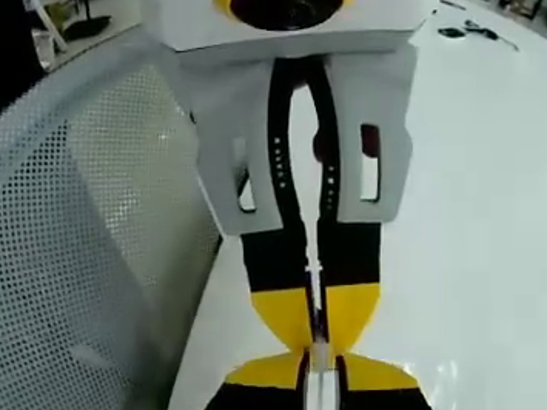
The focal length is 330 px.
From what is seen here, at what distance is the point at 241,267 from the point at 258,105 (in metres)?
0.169

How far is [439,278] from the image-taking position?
9.82 inches

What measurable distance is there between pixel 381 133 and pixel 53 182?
18.8 cm

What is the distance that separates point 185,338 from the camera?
0.722 ft

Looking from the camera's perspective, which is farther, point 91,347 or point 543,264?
point 543,264

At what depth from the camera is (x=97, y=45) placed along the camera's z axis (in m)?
0.187

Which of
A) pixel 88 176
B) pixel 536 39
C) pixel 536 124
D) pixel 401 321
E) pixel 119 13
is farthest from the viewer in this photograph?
pixel 119 13

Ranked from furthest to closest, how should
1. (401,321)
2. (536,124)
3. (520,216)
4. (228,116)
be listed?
(536,124) → (520,216) → (401,321) → (228,116)

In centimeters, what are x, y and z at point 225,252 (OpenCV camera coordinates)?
(-3.8, 3.7, 25.6)

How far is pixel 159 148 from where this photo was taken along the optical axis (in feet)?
0.807

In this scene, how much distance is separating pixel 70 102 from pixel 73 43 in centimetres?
288.2

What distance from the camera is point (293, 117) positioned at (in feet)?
1.206

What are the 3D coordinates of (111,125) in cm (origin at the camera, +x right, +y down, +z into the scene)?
(-11.8, -5.5, 20.9)

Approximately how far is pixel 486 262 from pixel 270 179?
26.1 cm

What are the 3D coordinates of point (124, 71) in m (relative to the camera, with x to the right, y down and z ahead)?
(-0.116, -0.098, 0.212)

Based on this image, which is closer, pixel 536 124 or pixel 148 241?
pixel 148 241

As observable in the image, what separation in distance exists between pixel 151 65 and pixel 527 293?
15.75 inches

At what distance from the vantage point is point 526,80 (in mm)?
570

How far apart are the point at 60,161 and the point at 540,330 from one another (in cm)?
41.3

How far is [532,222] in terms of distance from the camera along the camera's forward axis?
0.294 metres

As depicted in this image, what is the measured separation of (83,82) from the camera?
18.5cm

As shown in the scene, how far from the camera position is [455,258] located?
0.262m

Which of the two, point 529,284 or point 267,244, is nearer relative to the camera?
point 267,244
